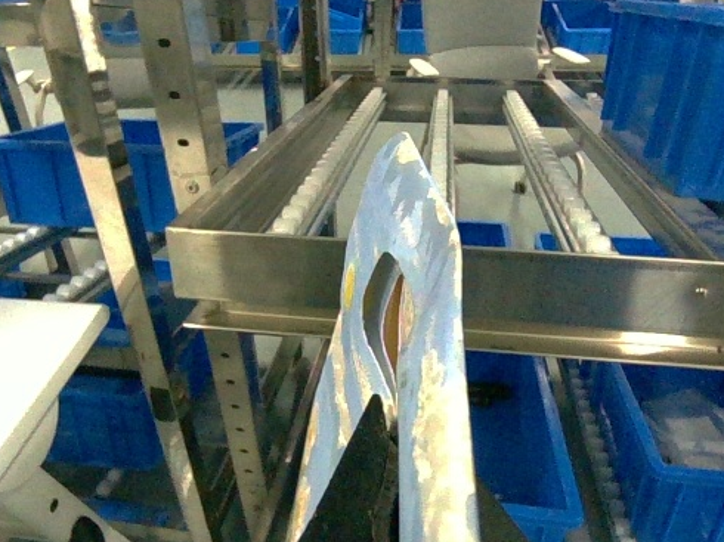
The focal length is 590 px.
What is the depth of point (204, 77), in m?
0.588
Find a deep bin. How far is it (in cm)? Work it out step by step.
Location: (705, 110)
Edge pixels: (700, 197), (709, 7)
Size in the image = sqrt((709 - 700)^2 + (197 - 7)^2) = 190 px
Real size ≈ 18.4 cm
Depth = focal length * real size / size in the image = 590 * 18.4 / 190 = 57.1 cm
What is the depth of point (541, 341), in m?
0.535
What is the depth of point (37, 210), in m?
1.110
